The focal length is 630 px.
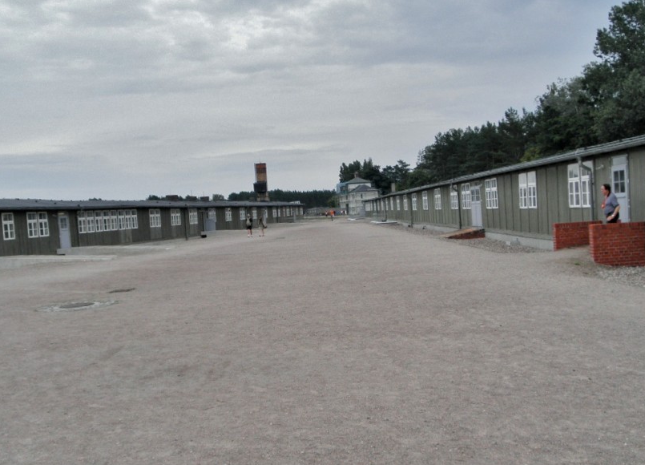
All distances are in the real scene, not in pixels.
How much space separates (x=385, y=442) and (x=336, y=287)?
30.1 feet

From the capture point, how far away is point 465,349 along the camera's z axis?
24.8 ft

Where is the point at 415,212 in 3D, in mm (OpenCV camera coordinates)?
(8081, -1766, 54605)

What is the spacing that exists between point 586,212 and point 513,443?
15.7m

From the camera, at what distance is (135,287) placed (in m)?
16.3

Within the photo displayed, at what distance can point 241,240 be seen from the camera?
42.7 meters

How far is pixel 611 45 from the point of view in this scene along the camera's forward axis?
50.3 m

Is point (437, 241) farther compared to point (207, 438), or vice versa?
point (437, 241)

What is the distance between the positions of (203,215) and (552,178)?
42086mm

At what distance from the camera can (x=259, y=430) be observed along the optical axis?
5.19 m

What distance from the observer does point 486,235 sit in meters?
30.6

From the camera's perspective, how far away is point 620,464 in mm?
4194

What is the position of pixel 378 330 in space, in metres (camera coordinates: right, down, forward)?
(0.80, 1.40, 8.96)

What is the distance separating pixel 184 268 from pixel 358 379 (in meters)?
15.6

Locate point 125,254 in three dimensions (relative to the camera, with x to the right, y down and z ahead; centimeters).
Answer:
(-998, 113, 3234)

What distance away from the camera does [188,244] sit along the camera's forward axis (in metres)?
41.3

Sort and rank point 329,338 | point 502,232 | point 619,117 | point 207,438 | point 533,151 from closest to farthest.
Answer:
point 207,438 < point 329,338 < point 502,232 < point 619,117 < point 533,151

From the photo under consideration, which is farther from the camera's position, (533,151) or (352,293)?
(533,151)

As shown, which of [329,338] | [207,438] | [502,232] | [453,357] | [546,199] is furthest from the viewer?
[502,232]

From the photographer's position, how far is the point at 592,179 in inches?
710

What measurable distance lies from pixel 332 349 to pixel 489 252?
45.5 ft

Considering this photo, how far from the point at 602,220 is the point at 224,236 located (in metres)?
39.3

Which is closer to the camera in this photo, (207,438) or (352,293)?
(207,438)
